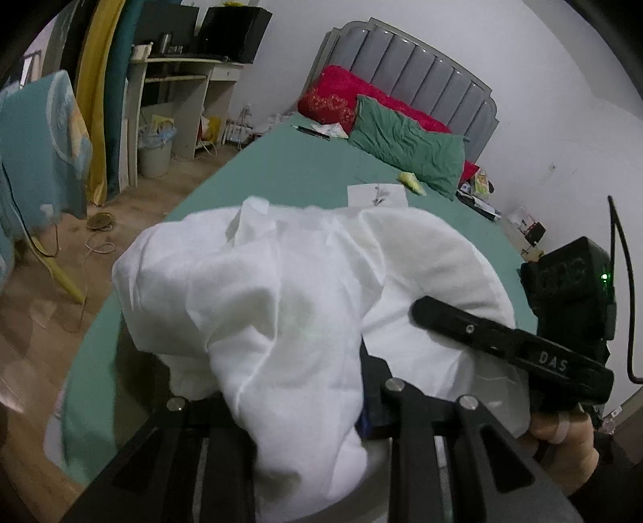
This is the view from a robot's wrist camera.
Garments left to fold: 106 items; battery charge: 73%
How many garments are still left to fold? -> There are 106 items left to fold.
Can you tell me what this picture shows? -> A gripper holds a bunched-up white cloth over a bed with green bedding in a bedroom, with a desk and curtains in the background.
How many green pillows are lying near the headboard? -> There is one green pillow near the headboard.
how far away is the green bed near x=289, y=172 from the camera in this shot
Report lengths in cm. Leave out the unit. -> 60.8
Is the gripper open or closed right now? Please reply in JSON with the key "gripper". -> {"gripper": "closed"}
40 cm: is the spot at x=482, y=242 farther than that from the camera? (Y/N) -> Y.
